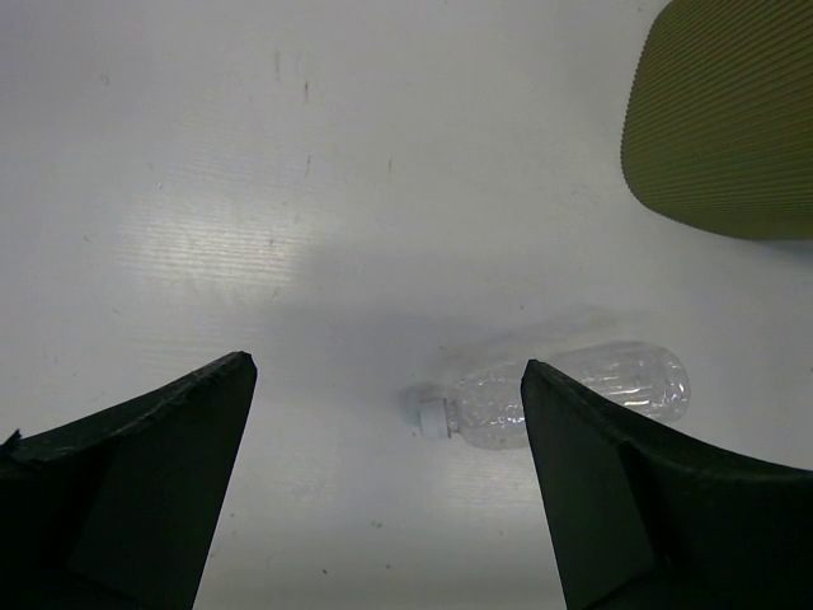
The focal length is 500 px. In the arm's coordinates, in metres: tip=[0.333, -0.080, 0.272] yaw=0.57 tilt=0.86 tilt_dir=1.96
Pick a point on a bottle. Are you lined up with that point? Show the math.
Bottle: pixel (639, 375)
Spot straight below the gripper: (332, 318)
Offset right in the image: about 0.276 m
Offset up in the image: about -0.052 m
Image right, in the arm's axes = (cos(yaw), sin(yaw)) = (cos(0.57), sin(0.57)) = (0.842, 0.540)
Image up, in the arm's axes = (-sin(yaw), cos(yaw)) = (-0.540, 0.842)
Move = offset right * image right + offset up * image up = 0.276 * (0.842, 0.540) + (-0.052) * (-0.540, 0.842) = (0.260, 0.105) m
Target = tip + move = (0.333, -0.080) + (0.260, 0.105) = (0.593, 0.025) m
Length of the move = sqrt(0.260^2 + 0.105^2) = 0.280 m
Lined up (within 0.02 m)? 0.280 >= 0.02, so no
